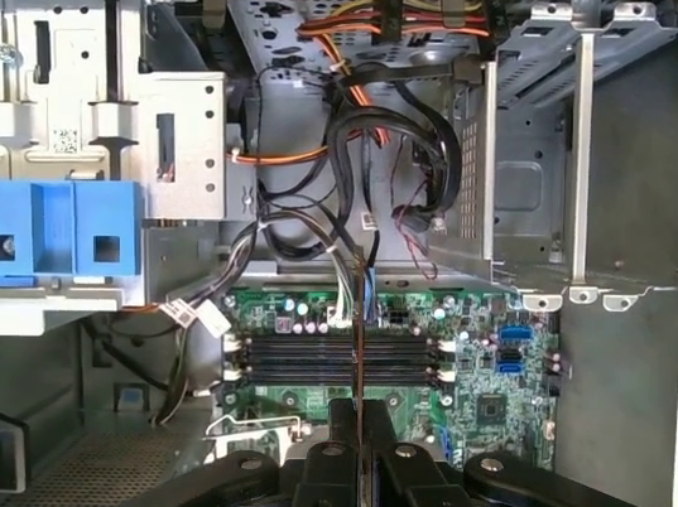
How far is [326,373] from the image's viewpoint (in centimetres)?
35.6

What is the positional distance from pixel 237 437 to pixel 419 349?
0.141 m

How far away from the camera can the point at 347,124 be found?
25.8 cm

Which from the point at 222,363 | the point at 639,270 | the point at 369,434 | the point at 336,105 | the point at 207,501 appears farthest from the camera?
the point at 222,363

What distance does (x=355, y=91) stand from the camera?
29.1cm

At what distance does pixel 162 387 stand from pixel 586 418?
295 mm

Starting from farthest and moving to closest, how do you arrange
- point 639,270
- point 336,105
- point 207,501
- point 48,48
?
point 336,105 > point 639,270 > point 48,48 > point 207,501

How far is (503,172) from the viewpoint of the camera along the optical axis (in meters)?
0.371

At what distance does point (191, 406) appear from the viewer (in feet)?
1.185

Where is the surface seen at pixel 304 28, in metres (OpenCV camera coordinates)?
(-0.016, -0.102, 0.227)

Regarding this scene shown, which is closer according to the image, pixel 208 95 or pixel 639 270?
pixel 208 95

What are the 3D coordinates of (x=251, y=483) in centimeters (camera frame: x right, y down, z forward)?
(-1.8, 4.8, 10.2)

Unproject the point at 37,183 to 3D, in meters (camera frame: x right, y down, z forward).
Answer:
(-0.123, -0.029, 0.198)

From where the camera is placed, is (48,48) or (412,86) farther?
(412,86)

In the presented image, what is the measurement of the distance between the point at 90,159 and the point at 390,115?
0.140 metres

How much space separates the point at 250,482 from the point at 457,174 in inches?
8.15

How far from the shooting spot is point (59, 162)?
0.205 m

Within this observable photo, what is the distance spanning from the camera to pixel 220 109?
205mm

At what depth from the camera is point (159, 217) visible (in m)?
0.207

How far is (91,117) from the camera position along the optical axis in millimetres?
203

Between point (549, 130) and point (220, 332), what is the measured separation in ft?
0.902

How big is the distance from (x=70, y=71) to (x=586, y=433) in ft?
1.182

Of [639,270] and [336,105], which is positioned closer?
[639,270]
